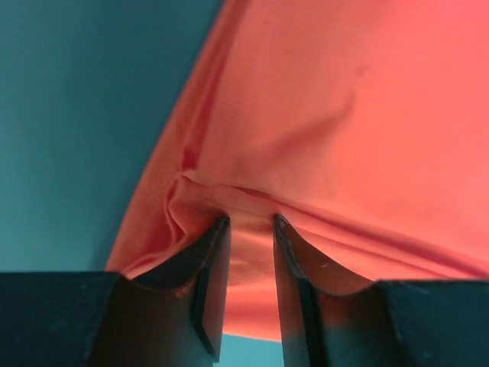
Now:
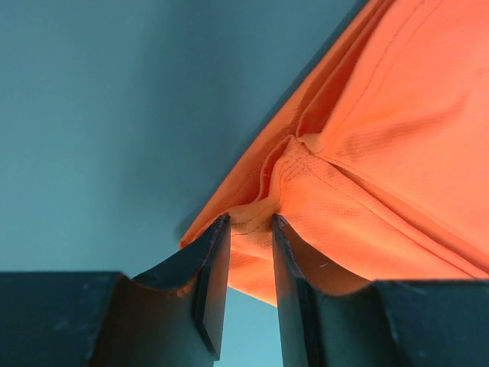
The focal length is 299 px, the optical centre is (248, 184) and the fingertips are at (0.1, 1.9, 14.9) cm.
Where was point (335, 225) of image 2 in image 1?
[254, 241]
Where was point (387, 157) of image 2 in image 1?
[285, 170]
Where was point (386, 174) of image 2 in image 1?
[292, 187]
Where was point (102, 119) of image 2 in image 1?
out of view
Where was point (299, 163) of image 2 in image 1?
[194, 196]
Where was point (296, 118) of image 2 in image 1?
[178, 150]
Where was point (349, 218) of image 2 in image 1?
[266, 232]
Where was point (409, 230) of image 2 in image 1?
[332, 233]
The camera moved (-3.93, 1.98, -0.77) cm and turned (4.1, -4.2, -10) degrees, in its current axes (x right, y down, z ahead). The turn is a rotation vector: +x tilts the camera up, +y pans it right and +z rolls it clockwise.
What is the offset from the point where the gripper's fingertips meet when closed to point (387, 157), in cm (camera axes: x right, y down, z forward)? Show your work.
Match in image 1: (285, 170)
Lens distortion: small
With the camera's turn undone = (285, 170) rotated by (-4.1, 4.2, 10) degrees = (307, 200)
Shift in x = 307 − 387 = -80 px
Pixels from centre = 307 − 248 = 59 px
Depth = (focal length × move right − pixels from centre × move ahead) / shift = (299 × (-3.93) − 59 × (-0.77)) / (-80) = (-1175.07 − (-45.43)) / (-80) = -1129.64 / (-80) = 14.1 cm
Right of the camera = (x − centre x) × depth / focal length = (387 − 248) × 14.1 / 299 = 6.6 cm
Down from the camera = (y − centre y) × depth / focal length = (157 − 184) × 14.1 / 299 = -1.3 cm
Offset = (right, down, depth) − fingertips = (6.6, -1.3, 14.1) − (0.1, 1.9, 14.9) = (6.5, -3.2, -0.8) cm
Between the fingers? no
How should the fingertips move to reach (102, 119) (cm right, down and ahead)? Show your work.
Match in image 1: out of view, so can't triangulate
Depth ≈ 13.3 cm
Right of the camera = (x − centre x) × depth / focal length = (102 − 248) × 13.3 / 299 = -6.5 cm
Down from the camera = (y − centre y) × depth / focal length = (119 − 184) × 13.3 / 299 = -2.9 cm
Offset = (right, down, depth) − fingertips = (-6.5, -2.9, 13.3) − (0.1, 1.9, 14.9) = (-6.6, -4.8, -1.6) cm
Between the fingers? no
